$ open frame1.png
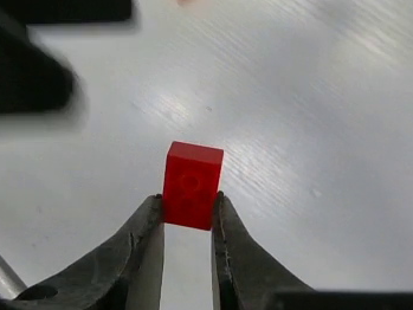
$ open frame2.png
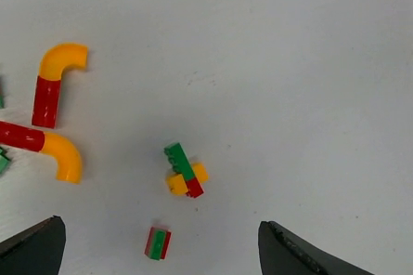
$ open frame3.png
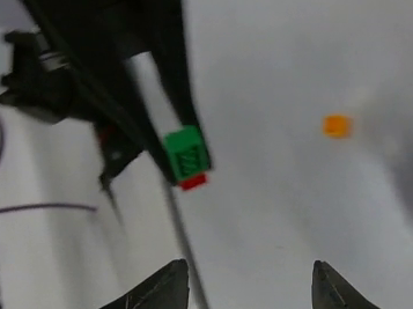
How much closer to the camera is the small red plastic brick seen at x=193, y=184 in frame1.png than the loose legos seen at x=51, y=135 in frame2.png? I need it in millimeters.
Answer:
125
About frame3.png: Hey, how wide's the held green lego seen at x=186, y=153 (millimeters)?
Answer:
18
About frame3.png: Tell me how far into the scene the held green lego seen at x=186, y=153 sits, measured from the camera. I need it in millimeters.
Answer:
225
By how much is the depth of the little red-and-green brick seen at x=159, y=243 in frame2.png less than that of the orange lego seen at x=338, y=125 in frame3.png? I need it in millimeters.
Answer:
70
